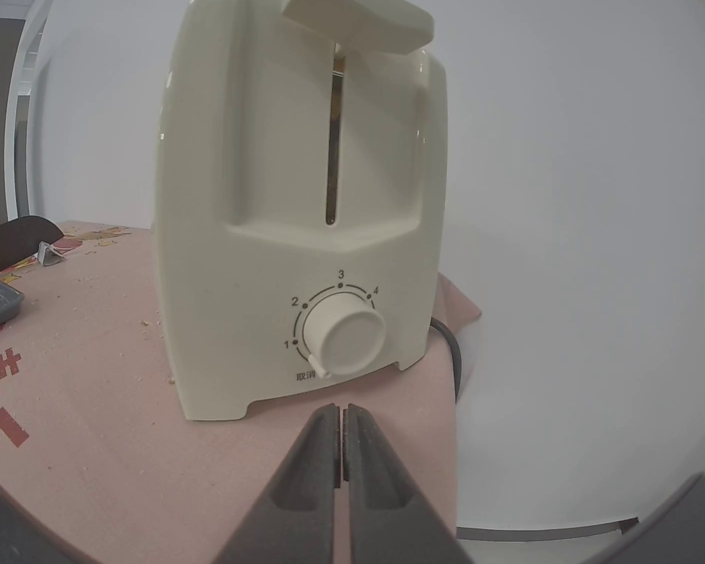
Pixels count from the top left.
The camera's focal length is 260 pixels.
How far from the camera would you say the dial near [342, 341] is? 9.2 cm
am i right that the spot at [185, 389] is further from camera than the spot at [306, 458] Yes
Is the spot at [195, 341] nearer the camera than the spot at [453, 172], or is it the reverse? The spot at [195, 341]
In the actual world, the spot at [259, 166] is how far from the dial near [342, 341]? 6.7 cm
